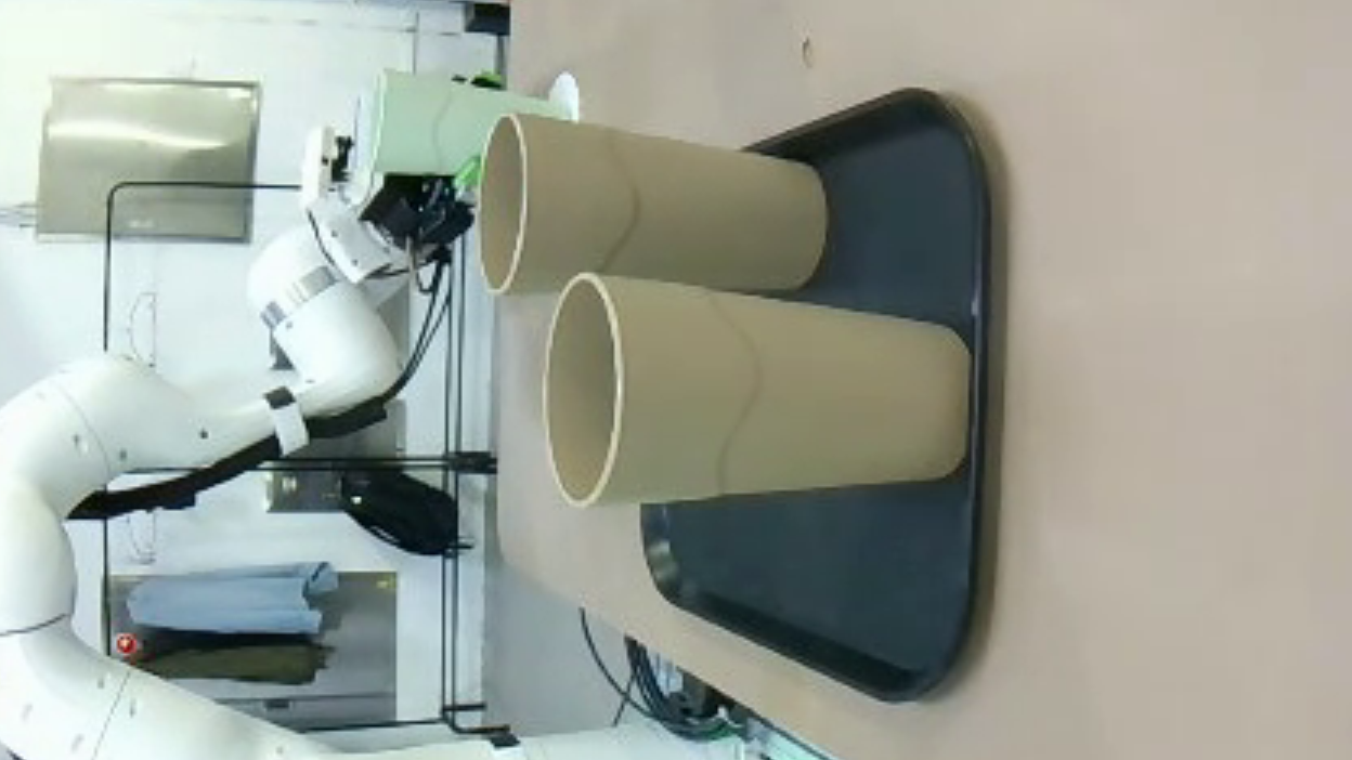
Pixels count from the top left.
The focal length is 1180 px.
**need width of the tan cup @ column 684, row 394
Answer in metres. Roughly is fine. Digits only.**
0.07

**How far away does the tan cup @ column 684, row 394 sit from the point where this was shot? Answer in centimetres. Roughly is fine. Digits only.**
40

